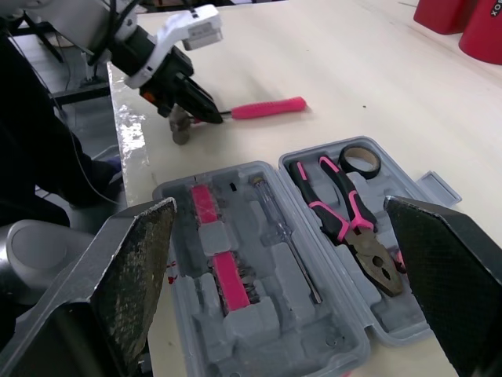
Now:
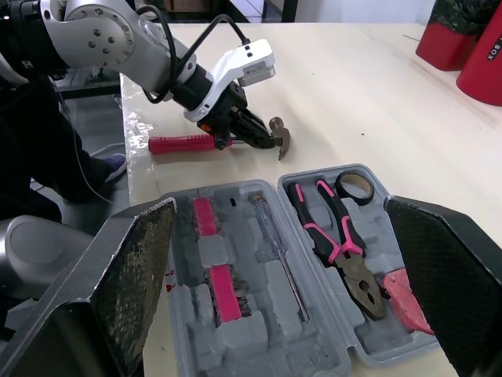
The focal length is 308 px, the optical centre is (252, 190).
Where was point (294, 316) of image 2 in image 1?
[306, 299]
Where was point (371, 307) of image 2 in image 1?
[387, 283]
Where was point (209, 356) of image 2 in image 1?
[218, 348]
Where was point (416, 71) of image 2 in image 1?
[415, 38]
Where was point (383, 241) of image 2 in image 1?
hidden
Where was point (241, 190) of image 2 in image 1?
[241, 173]
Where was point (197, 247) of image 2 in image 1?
[198, 235]
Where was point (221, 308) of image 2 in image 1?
[228, 296]
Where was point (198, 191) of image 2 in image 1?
[196, 178]
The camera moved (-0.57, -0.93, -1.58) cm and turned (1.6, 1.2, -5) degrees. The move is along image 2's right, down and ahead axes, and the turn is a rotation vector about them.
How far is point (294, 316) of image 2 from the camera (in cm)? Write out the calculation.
In image 1: (306, 299)
Lens distortion: small
Corrected for the turn = (306, 299) rotated by (-1.6, -1.2, 5) degrees = (290, 312)
Parallax in x = 290 - 294 = -4 px, too small to triangulate
Depth by eye: about 24.5 cm
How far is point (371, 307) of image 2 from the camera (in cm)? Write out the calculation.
In image 1: (387, 283)
Lens distortion: small
Corrected for the turn = (387, 283) rotated by (-1.6, -1.2, 5) degrees = (372, 303)
Parallax in y = 303 - 307 = -4 px, too small to triangulate
Depth by eye: about 25.3 cm
